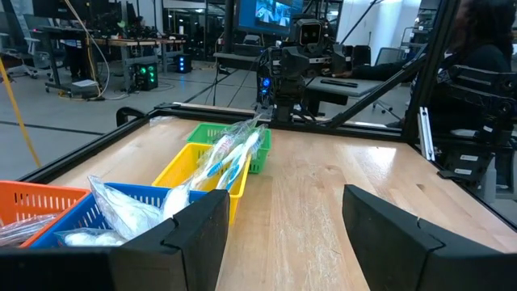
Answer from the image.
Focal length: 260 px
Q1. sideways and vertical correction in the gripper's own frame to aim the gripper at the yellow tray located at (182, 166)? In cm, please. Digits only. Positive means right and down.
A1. (-13.6, 11.5)

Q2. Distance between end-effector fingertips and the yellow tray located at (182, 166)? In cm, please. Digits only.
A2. 33.5

